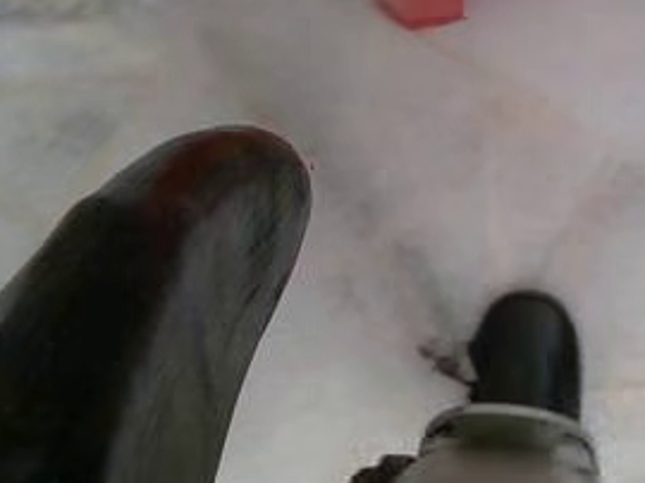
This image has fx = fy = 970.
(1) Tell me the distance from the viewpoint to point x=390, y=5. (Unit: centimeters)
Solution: 60.1cm
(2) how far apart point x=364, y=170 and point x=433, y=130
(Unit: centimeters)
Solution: 5.5cm
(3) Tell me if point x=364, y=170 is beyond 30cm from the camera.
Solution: Yes
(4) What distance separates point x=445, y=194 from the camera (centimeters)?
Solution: 64.0cm
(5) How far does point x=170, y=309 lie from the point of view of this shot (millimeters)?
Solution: 72mm
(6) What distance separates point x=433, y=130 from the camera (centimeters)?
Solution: 63.9cm
